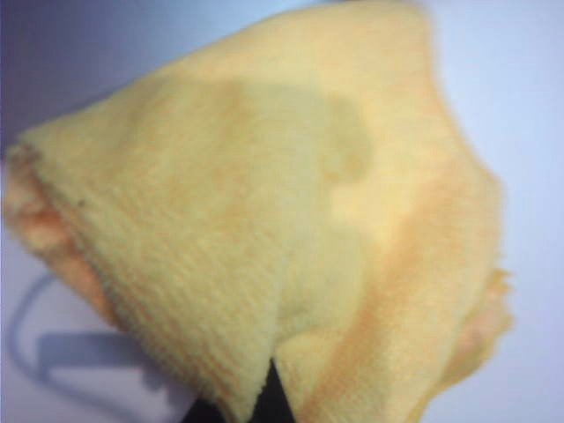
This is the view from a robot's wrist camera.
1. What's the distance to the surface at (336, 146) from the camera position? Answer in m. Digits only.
0.159
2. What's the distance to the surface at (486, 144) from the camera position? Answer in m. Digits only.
0.179
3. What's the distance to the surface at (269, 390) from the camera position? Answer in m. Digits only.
0.082
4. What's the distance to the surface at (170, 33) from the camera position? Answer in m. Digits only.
0.155
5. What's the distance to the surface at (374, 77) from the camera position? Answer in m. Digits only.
0.164
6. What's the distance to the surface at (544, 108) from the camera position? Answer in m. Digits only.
0.179
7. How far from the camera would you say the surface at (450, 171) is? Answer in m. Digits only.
0.166
